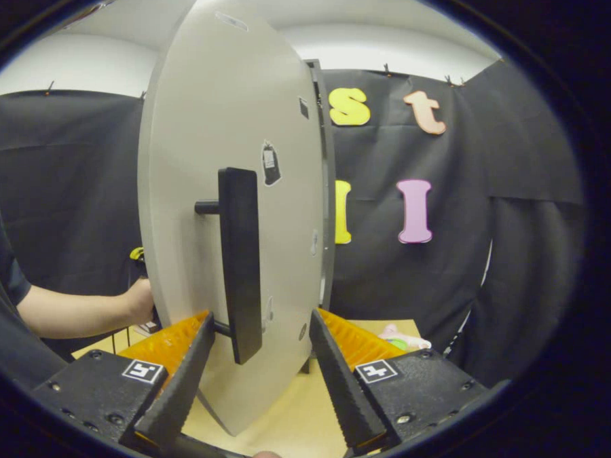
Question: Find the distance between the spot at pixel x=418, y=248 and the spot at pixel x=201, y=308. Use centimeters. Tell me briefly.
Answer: Straight-line distance, the spot at pixel x=418, y=248 to the spot at pixel x=201, y=308: 98.1 centimeters.

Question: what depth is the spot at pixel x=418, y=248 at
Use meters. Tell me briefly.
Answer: From the viewpoint of this photo, the spot at pixel x=418, y=248 is 0.905 meters away.

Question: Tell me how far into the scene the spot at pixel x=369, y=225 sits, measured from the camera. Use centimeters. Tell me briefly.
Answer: The range from the camera to the spot at pixel x=369, y=225 is 93.3 centimeters.

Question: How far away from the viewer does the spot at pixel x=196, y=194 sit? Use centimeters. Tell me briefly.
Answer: Looking through the camera, the spot at pixel x=196, y=194 is about 12.2 centimeters away.

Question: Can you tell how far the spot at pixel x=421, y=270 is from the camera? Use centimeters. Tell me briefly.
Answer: In camera coordinates, the spot at pixel x=421, y=270 has a depth of 91.3 centimeters.

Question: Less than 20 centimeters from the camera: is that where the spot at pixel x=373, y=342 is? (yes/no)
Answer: Yes

